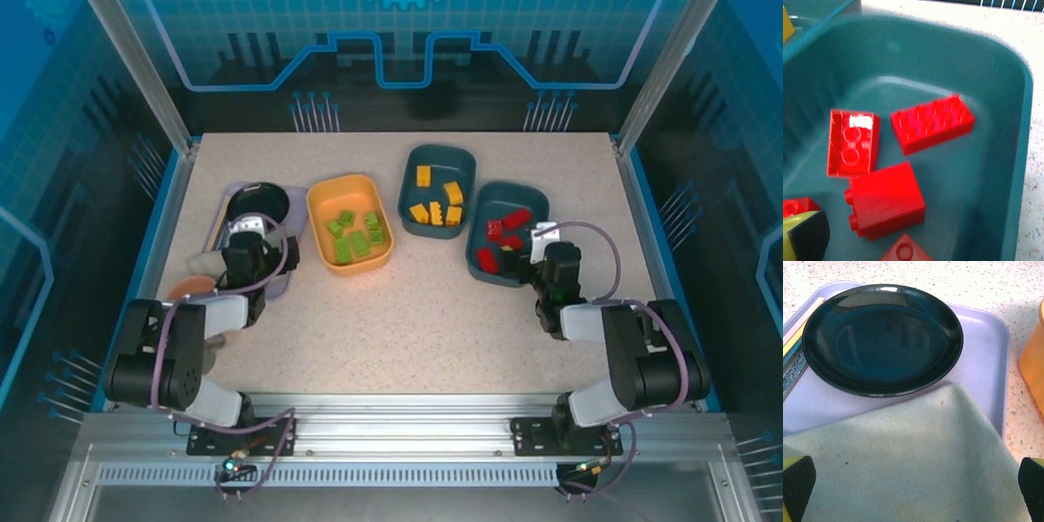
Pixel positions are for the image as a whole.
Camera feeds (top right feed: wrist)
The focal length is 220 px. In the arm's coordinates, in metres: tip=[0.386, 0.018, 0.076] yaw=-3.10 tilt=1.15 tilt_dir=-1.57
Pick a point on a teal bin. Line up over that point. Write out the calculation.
Teal bin: at (1018, 172)
Spot straight below the gripper: (928, 257)
Gap right in the picture ≈ 0.042 m
Gap up in the picture ≈ 0.026 m
Picture right, in the arm's axes = (cos(yaw), sin(yaw)) = (cos(-3.10), sin(-3.10)) = (-0.999, -0.042)
Picture up, in the arm's axes = (-sin(yaw), cos(yaw)) = (0.042, -0.999)
Move = gap right · picture right + gap up · picture up = 0.042 · (-0.999, -0.042) + 0.026 · (0.042, -0.999) = (-0.041, -0.028) m
New position = tip + move = (0.386, 0.018) + (-0.041, -0.028) = (0.345, -0.010) m
Length of the move = √((-0.041)² + (-0.028)²) = 0.050 m
Lined up before the move (within 0.02 m)? 0.050 ≥ 0.02, so no
